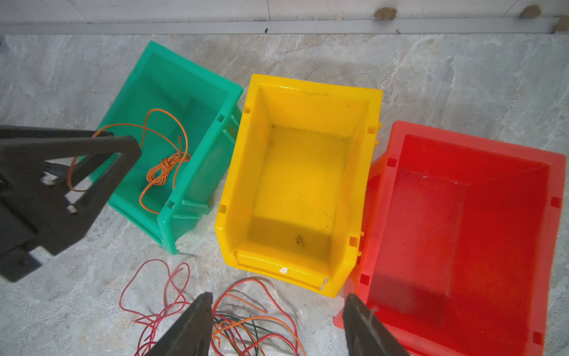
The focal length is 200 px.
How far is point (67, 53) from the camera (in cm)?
34.0
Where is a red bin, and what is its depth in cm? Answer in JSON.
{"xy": [461, 154], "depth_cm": 16.9}
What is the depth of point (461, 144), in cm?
15.8
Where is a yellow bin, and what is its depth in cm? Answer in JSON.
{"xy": [308, 102], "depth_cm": 19.8}
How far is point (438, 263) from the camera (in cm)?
21.7
